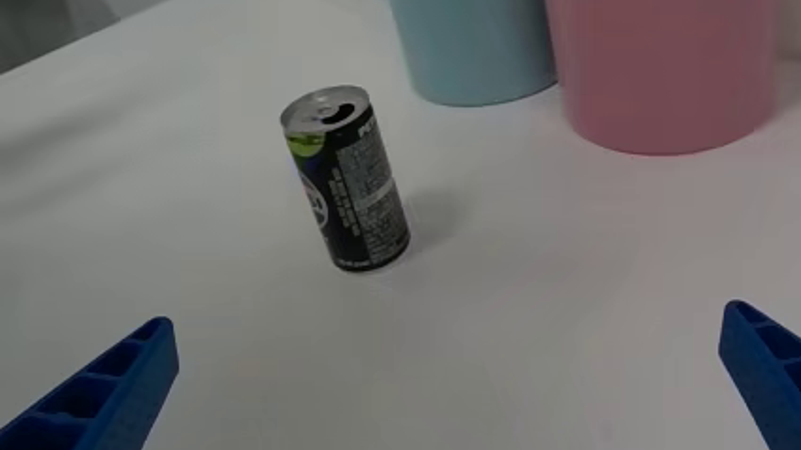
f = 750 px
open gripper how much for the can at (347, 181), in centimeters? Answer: 4.9 cm
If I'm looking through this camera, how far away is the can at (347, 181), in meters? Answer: 0.415 m
